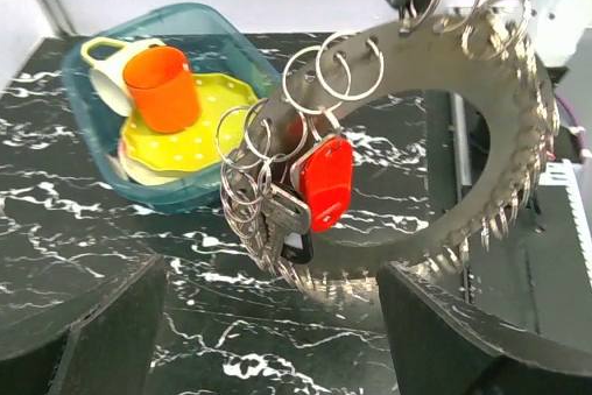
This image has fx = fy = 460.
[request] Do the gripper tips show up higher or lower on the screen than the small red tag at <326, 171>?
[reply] lower
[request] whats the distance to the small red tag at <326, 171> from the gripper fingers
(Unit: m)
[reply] 0.041 m
